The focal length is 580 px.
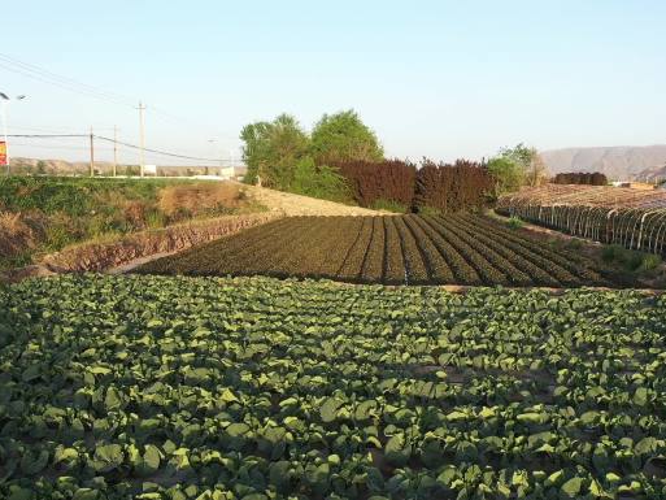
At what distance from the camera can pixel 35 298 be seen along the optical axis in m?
8.96

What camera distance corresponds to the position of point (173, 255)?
1736 centimetres

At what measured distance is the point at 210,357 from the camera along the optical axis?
5.91 m

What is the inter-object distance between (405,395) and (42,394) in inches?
118

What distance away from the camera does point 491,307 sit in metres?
8.20

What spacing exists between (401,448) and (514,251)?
1412 centimetres

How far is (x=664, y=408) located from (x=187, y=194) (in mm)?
29537

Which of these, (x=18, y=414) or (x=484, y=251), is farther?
(x=484, y=251)

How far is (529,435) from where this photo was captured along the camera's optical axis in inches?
158

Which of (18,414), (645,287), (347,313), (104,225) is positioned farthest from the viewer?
(104,225)

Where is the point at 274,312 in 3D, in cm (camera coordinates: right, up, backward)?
(-80, -86, -812)

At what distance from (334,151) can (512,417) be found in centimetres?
5812

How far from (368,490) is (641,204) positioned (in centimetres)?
1939

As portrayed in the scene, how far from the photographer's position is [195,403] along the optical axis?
475 cm

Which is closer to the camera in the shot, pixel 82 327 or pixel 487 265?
pixel 82 327

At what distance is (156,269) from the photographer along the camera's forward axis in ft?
47.3

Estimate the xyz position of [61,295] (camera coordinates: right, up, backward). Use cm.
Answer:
(-413, -69, -921)

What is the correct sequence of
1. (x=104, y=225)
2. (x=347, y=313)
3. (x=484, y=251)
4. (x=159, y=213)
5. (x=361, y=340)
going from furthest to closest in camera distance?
(x=159, y=213), (x=104, y=225), (x=484, y=251), (x=347, y=313), (x=361, y=340)

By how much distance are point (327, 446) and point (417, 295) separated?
17.9 feet

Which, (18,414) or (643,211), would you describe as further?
(643,211)

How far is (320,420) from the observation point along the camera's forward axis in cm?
445

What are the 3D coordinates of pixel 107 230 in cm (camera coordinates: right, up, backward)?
(-762, 66, -2031)

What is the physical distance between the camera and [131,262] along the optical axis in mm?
16912
